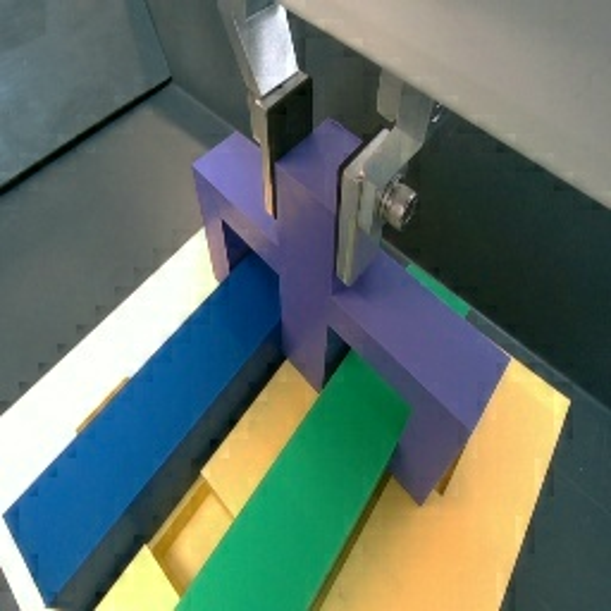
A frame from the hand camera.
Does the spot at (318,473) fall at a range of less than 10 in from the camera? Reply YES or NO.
YES

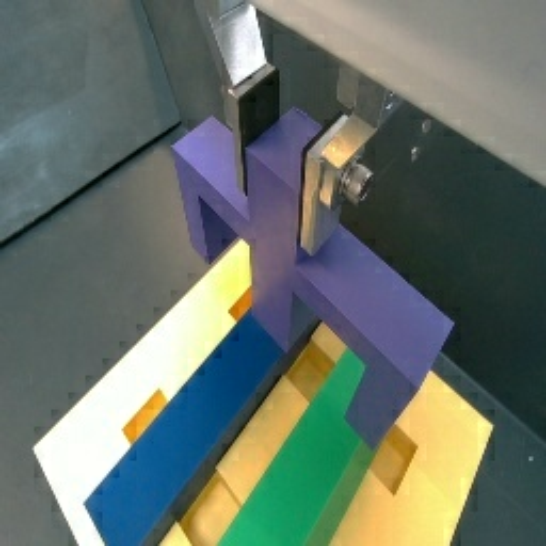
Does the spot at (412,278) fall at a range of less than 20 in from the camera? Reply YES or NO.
YES

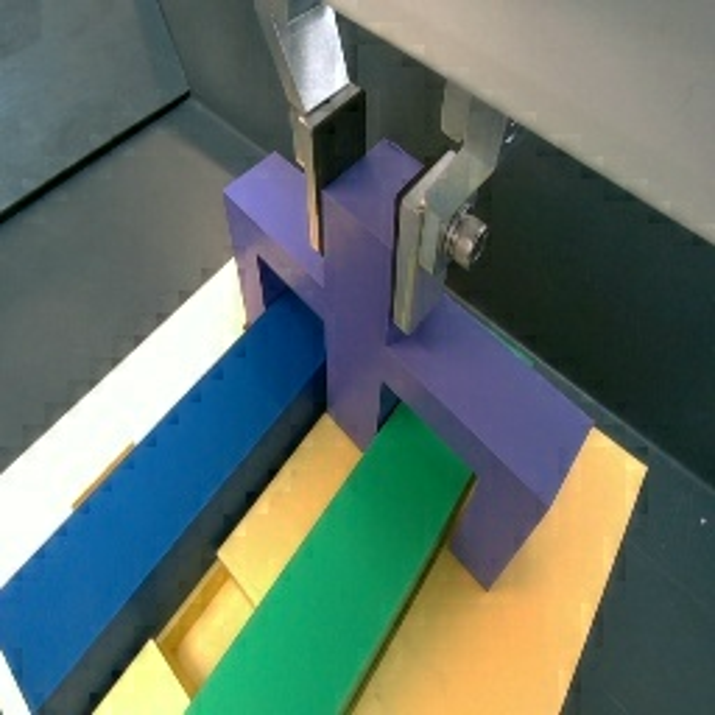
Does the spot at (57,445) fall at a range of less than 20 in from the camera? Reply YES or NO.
YES

